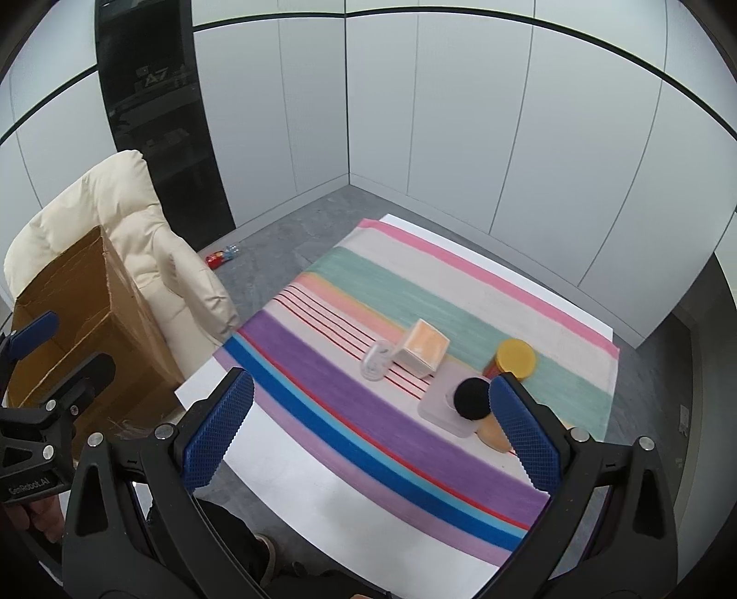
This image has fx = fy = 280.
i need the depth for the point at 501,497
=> 241 millimeters
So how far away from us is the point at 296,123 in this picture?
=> 1132 millimeters
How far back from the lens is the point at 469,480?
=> 262 millimeters
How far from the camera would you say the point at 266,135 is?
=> 1062 millimeters
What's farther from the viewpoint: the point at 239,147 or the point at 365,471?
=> The point at 239,147
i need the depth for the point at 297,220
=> 1375 millimeters
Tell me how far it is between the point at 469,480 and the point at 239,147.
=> 1291 millimeters
